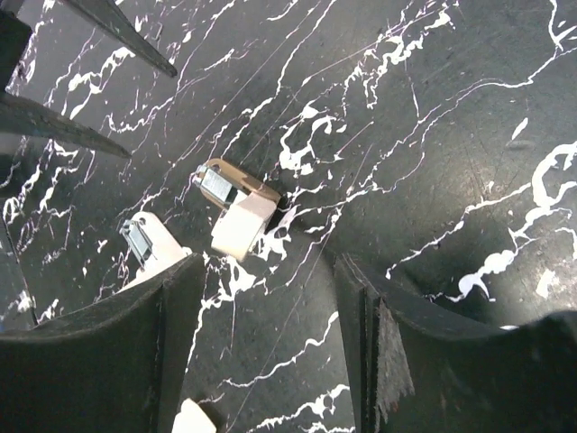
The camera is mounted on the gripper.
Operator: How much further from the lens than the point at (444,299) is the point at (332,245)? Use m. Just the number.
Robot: 0.029
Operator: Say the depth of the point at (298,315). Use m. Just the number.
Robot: 0.210
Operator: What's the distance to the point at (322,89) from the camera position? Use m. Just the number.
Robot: 0.207
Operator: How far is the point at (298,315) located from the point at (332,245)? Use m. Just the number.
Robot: 0.047
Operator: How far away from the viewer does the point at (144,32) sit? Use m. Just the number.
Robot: 0.286
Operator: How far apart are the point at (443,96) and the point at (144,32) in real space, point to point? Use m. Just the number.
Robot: 0.242
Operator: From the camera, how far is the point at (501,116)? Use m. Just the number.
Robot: 0.162
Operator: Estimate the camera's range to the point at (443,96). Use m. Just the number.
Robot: 0.174
